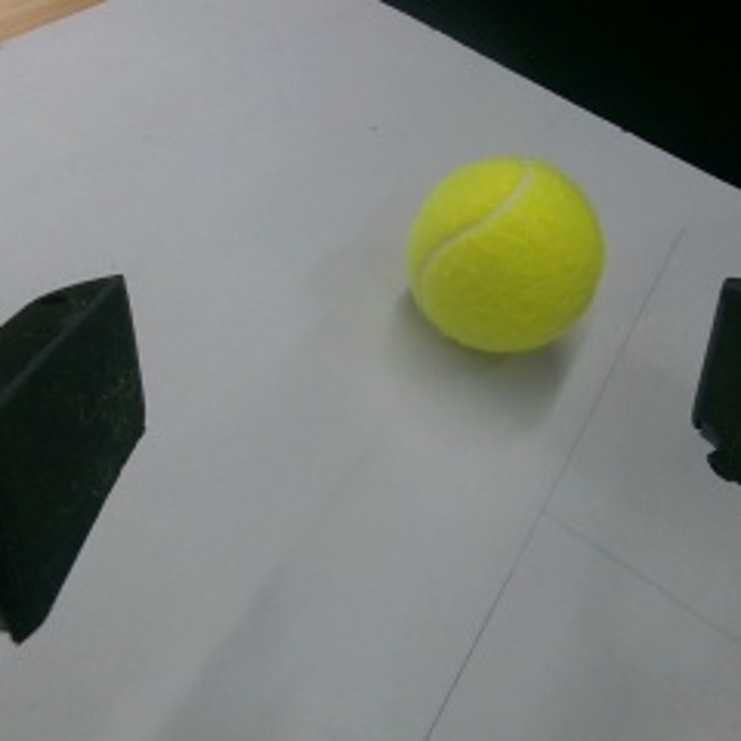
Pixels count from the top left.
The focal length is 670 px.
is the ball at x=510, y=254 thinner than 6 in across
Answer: yes
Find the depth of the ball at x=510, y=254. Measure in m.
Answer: About 0.203 m.
